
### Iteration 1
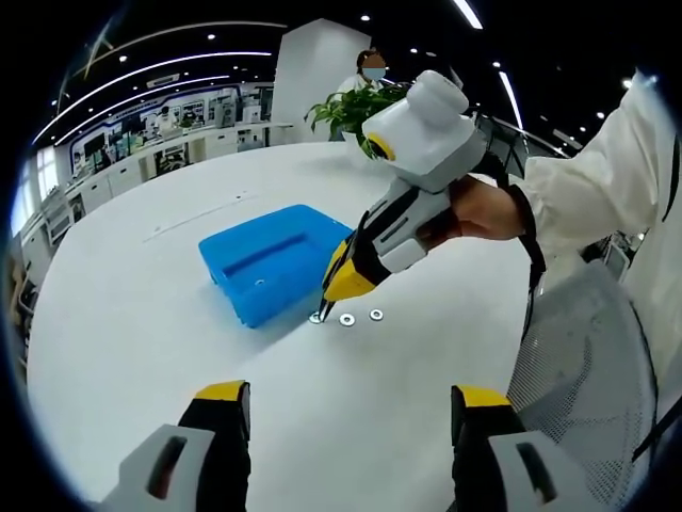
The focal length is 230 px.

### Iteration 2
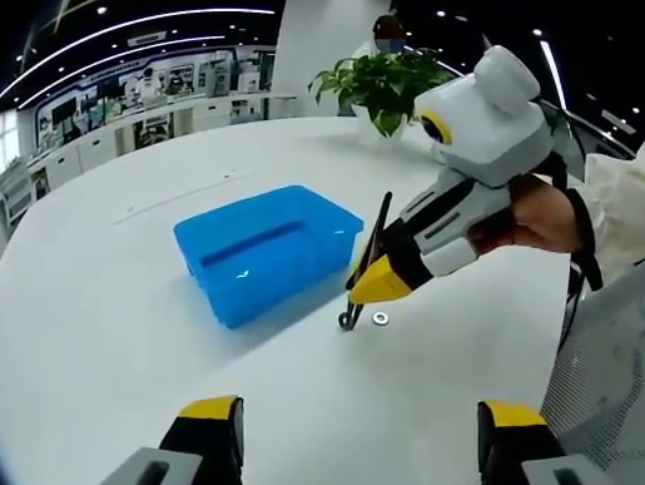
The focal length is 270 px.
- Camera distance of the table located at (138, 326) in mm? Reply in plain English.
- The depth of the table located at (138, 326) is 207 mm.
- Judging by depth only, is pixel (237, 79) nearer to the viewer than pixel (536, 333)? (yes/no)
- no
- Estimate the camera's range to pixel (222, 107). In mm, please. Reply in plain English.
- Pixel (222, 107) lies at roughly 2046 mm from the camera.
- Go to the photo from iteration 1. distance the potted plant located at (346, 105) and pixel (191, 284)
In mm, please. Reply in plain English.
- Measured in 3D, the distance from the potted plant located at (346, 105) to pixel (191, 284) is 638 mm.
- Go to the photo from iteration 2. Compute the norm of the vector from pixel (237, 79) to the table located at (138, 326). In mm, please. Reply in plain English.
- From pixel (237, 79) to the table located at (138, 326) it is 3253 mm.
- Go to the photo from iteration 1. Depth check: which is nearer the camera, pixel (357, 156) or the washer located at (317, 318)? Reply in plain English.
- Between the washer located at (317, 318) and pixel (357, 156), the nearer to the camera turns out to be the washer located at (317, 318).
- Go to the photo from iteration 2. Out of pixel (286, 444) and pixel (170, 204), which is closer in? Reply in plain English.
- Between pixel (286, 444) and pixel (170, 204), the lens is nearest to pixel (286, 444).
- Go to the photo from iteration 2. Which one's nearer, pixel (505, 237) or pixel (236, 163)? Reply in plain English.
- Of pixel (505, 237) and pixel (236, 163), the lower depth value goes to pixel (505, 237).
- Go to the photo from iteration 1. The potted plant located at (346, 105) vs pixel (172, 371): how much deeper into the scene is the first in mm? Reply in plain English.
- The front-to-back separation from pixel (172, 371) back to the potted plant located at (346, 105) is 390 mm.
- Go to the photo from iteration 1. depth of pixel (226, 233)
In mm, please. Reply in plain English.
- The camera depth at pixel (226, 233) is 244 mm.
